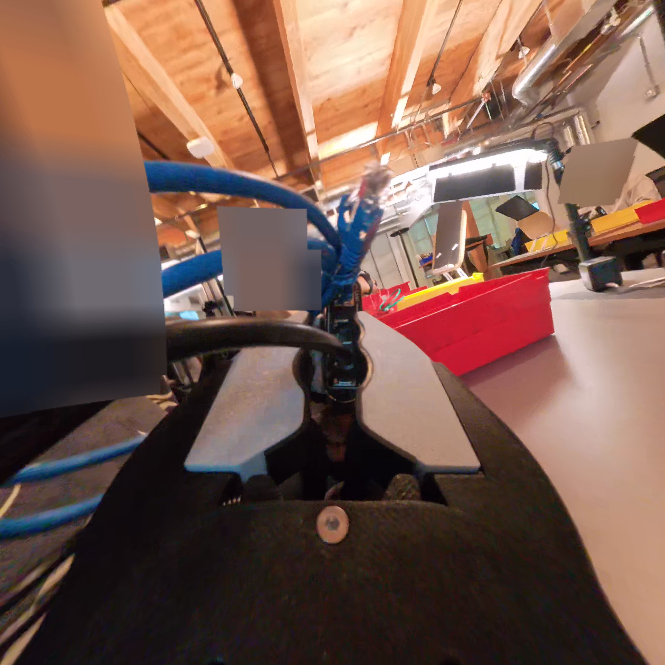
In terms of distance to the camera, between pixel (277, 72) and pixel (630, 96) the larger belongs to pixel (630, 96).
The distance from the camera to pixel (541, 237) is 8.4 feet.
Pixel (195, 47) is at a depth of 8.0 feet.
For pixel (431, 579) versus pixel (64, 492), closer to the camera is pixel (431, 579).
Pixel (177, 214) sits 14.9 feet from the camera.
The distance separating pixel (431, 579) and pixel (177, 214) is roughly 18.1 feet.
